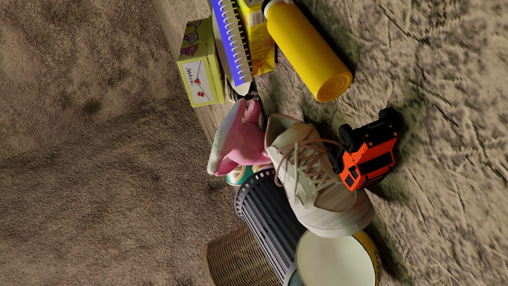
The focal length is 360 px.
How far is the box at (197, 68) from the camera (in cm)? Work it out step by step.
Endpoints: (189, 21), (206, 105)
Physical span ≈ 19.5 cm
Span in pixels = √((206 - 189)² + (105 - 21)²) = 86 px
Distance = focal length · physical span / span in pixels = 360 · 19.5 / 86 = 81.6 cm
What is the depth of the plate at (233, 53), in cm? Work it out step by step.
Endpoints: (220, 0), (243, 96)
Physical span ≈ 18.8 cm
Span in pixels = √((243 - 220)² + (96 - 0)²) = 99 px
Distance = focal length · physical span / span in pixels = 360 · 18.8 / 99 = 68.4 cm
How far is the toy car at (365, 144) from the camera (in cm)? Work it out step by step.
Endpoints: (327, 155), (403, 125)
Physical span ≈ 7.8 cm
Span in pixels = √((403 - 327)² + (155 - 125)²) = 82 px
Distance = focal length · physical span / span in pixels = 360 · 7.8 / 82 = 34.2 cm
